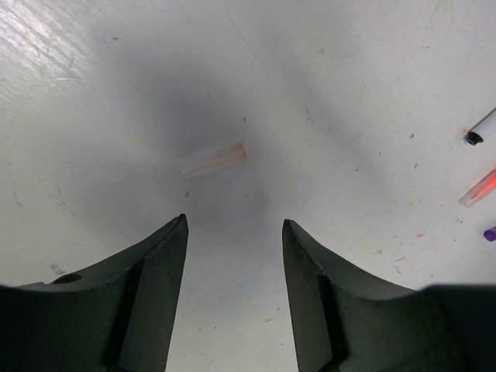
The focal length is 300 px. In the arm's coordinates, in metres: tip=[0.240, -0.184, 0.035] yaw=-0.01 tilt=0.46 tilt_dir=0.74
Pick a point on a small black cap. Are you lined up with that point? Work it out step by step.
Small black cap: pixel (473, 137)
Where the gripper would land: (220, 194)
Offset right in the image: about 0.171 m
Offset up in the image: about 0.017 m
Image right, in the arm's axes = (cos(yaw), sin(yaw)) = (cos(-0.01), sin(-0.01)) = (1.000, -0.010)
Image up, in the arm's axes = (-sin(yaw), cos(yaw)) = (0.010, 1.000)
Move = offset right * image right + offset up * image up = 0.171 * (1.000, -0.010) + 0.017 * (0.010, 1.000) = (0.171, 0.015) m
New position = tip + move = (0.240, -0.184) + (0.171, 0.015) = (0.411, -0.169) m
Distance to move = sqrt(0.171^2 + 0.015^2) = 0.172 m
Lined up (within 0.02 m)? 0.172 >= 0.02, so no
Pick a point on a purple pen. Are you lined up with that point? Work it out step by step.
Purple pen: pixel (490, 235)
Where the gripper would land: (220, 194)
Offset right in the image: about 0.247 m
Offset up in the image: about -0.089 m
Image right, in the arm's axes = (cos(yaw), sin(yaw)) = (cos(-0.01), sin(-0.01)) = (1.000, -0.010)
Image up, in the arm's axes = (-sin(yaw), cos(yaw)) = (0.010, 1.000)
Move = offset right * image right + offset up * image up = 0.247 * (1.000, -0.010) + (-0.089) * (0.010, 1.000) = (0.246, -0.091) m
New position = tip + move = (0.240, -0.184) + (0.246, -0.091) = (0.486, -0.275) m
Distance to move = sqrt(0.246^2 + (-0.091)^2) = 0.262 m
Lined up (within 0.02 m)? 0.262 >= 0.02, so no
